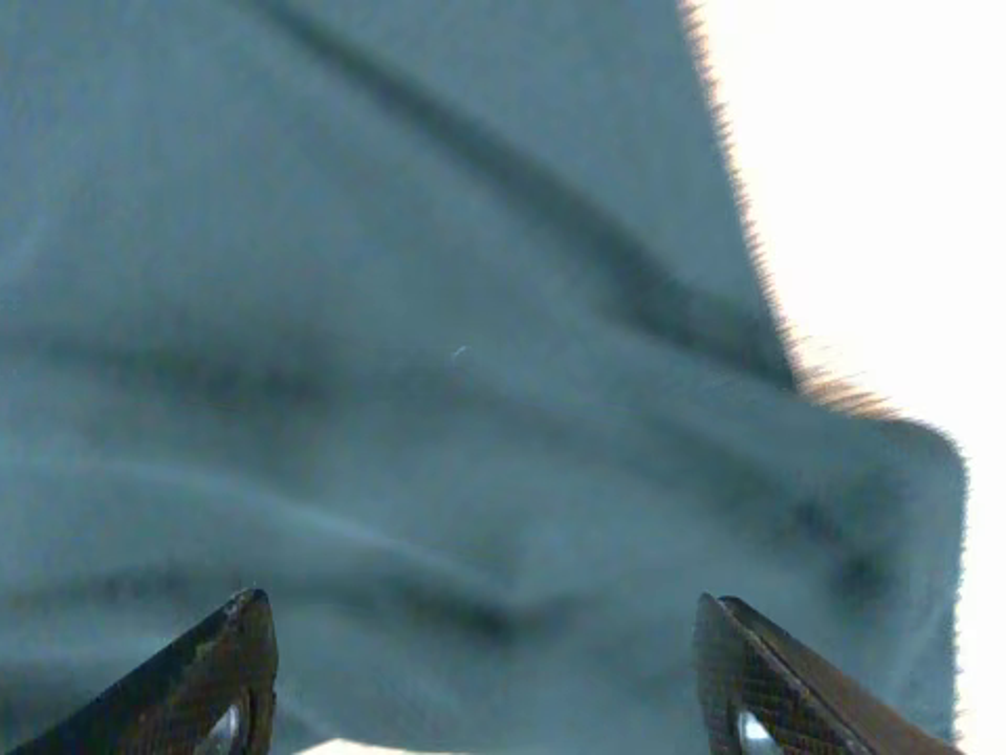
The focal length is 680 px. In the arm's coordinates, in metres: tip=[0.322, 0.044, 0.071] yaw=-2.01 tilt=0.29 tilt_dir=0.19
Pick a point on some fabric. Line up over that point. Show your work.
Fabric: pixel (309, 334)
Spot straight below the gripper: (557, 452)
Offset right in the image ≈ -0.066 m
Offset up in the image ≈ 0.028 m
Image right, in the arm's axes = (cos(yaw), sin(yaw)) = (cos(-2.01), sin(-2.01)) = (-0.425, -0.905)
Image up, in the arm's axes = (-sin(yaw), cos(yaw)) = (0.905, -0.425)
Move = offset right × image right + offset up × image up = -0.066 × (-0.425, -0.905) + 0.028 × (0.905, -0.425) = (0.053, 0.048) m
Target = tip + move = (0.322, 0.044) + (0.053, 0.048) = (0.375, 0.092) m
Length of the move = √(0.053² + 0.048²) = 0.072 m
Lined up already (within 0.02 m)? 0.072 ≥ 0.02, so no
